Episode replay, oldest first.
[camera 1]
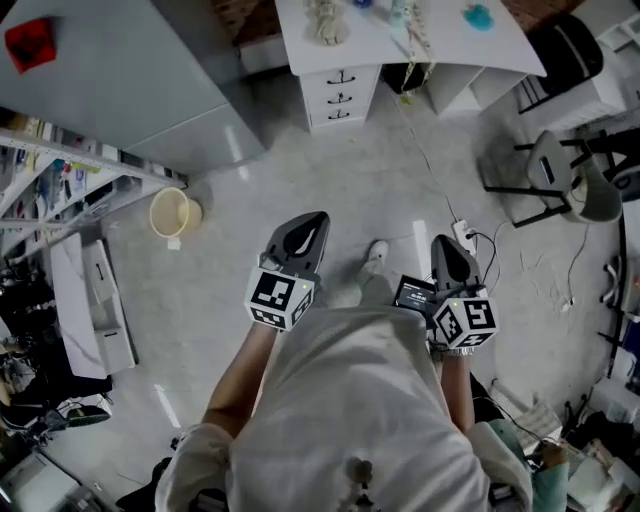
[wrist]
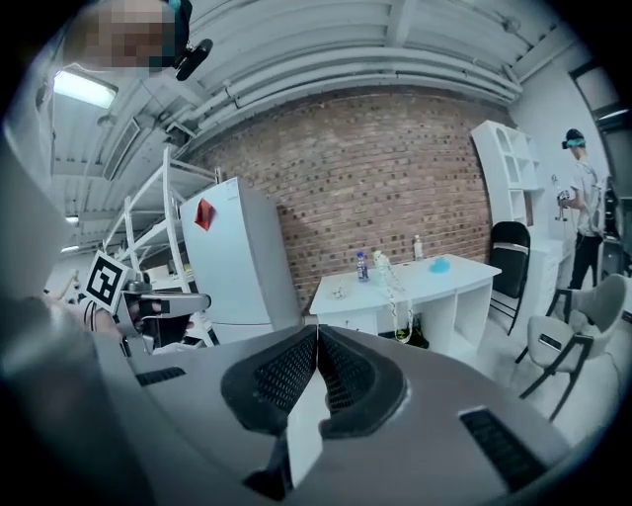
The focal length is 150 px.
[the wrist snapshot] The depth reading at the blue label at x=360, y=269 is 979 mm.
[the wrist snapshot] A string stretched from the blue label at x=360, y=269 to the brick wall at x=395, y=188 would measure 763 mm.
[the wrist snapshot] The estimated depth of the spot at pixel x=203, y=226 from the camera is 740 mm.
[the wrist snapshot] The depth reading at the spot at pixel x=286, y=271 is 1235 mm.
